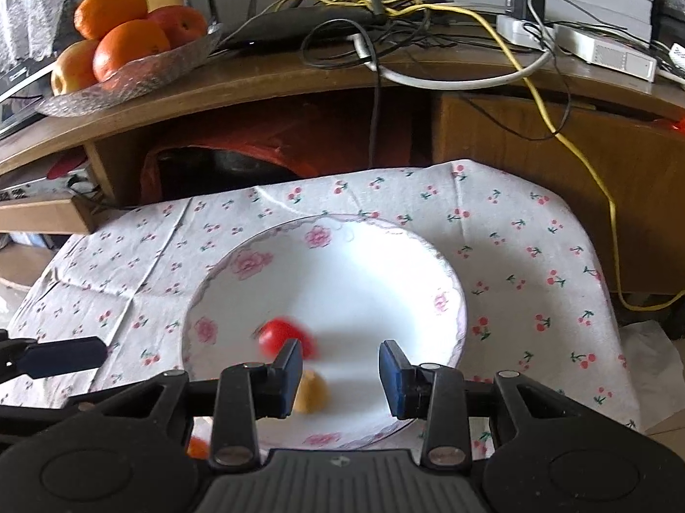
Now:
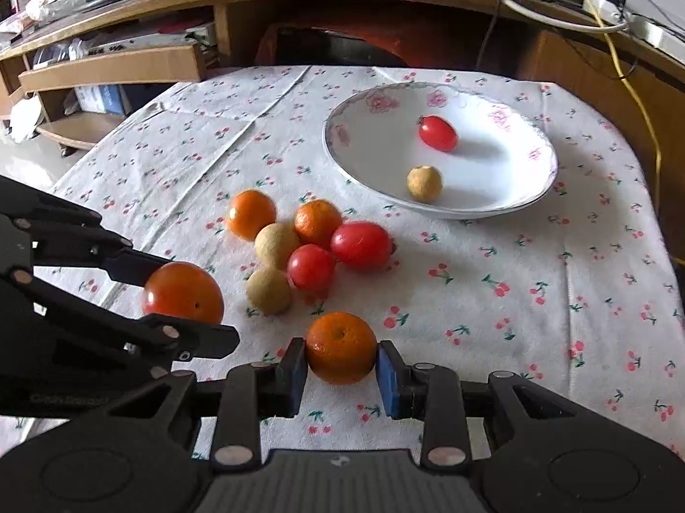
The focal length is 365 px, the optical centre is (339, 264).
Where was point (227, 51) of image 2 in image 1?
[110, 192]
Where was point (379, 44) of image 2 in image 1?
[259, 154]
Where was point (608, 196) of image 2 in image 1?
[549, 315]
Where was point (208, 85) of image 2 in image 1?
[97, 239]
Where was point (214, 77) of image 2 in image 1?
[103, 225]
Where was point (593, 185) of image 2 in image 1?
[529, 301]
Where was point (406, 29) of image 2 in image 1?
[288, 126]
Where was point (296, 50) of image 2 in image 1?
[183, 173]
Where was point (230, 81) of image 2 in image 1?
[115, 232]
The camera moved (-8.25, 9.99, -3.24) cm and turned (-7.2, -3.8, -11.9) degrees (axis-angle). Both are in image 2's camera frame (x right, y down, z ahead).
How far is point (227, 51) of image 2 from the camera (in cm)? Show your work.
Match in image 1: (110, 192)
Lens distortion: too large to triangulate
Depth ≈ 43.1 cm
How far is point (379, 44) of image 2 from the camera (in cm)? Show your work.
Match in image 1: (259, 154)
Lens distortion: too large to triangulate
Depth ≈ 39.7 cm
